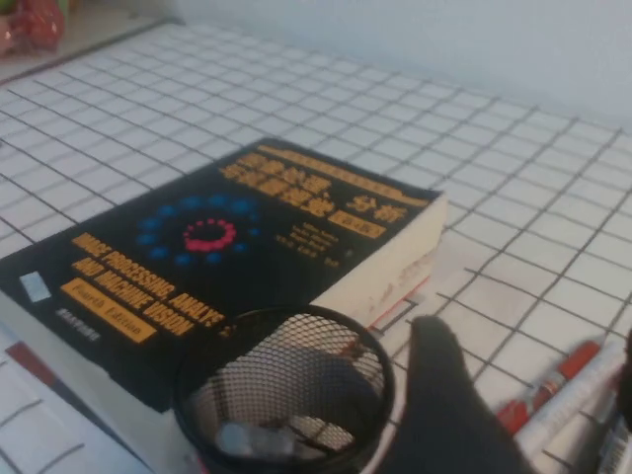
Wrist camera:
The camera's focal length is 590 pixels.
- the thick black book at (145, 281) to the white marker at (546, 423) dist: 24.6 centimeters
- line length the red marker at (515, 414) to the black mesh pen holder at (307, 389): 12.6 centimeters
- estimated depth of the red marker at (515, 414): 33.9 centimeters
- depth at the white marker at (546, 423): 33.1 centimeters
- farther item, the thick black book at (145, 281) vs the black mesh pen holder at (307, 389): the thick black book
